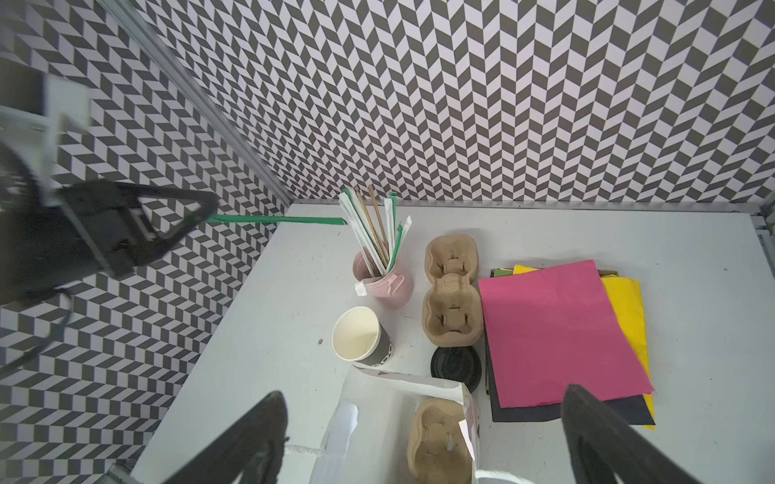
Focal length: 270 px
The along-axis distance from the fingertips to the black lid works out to 27.2 centimetres.
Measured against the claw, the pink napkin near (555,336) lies right.
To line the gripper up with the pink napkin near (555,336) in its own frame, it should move 22.6 centimetres right and 21.2 centimetres down.
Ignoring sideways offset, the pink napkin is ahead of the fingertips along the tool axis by 25.9 centimetres.
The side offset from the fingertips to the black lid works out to 8.0 centimetres right.
